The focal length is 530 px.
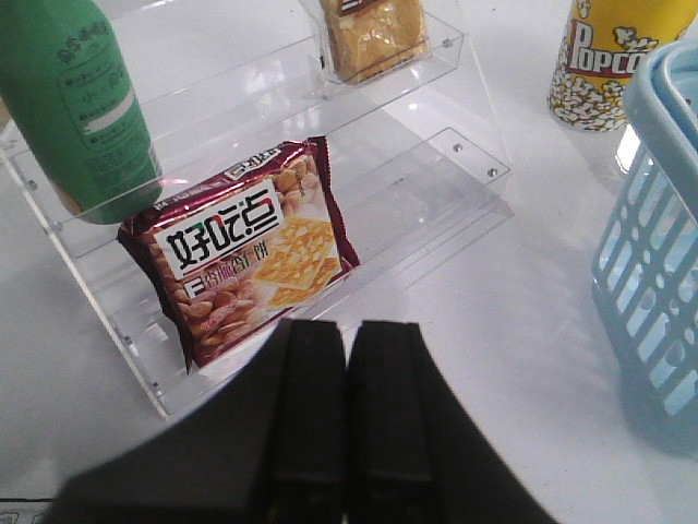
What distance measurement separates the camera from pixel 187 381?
15.04 inches

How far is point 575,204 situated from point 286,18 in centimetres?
44.8

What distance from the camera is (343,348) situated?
4.03 inches

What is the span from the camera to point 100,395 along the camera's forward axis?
37.9 cm

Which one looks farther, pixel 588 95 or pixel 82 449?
pixel 588 95

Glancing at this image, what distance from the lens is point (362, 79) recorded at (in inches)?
16.65

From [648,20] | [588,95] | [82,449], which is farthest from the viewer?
[588,95]

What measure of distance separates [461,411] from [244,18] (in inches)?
28.41

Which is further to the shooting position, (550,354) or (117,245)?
(117,245)

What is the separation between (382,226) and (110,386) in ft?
0.82

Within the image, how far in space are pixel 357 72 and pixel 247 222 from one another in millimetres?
158

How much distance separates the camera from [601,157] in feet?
1.77

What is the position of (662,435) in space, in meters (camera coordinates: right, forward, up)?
(0.210, 0.362, -0.132)

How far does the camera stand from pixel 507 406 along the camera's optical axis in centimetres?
37.7

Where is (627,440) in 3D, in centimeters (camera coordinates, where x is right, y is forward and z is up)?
(18.7, 36.2, -13.6)

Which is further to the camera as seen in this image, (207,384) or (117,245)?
(117,245)

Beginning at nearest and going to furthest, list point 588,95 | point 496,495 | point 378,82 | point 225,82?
point 496,495, point 378,82, point 588,95, point 225,82

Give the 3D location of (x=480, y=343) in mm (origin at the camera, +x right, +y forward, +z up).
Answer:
(99, 408, -80)

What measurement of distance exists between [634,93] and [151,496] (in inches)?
13.04

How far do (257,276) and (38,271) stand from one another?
0.21 metres

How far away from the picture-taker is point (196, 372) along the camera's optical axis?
386mm

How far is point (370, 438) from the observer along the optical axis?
76mm

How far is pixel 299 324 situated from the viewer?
10.9cm
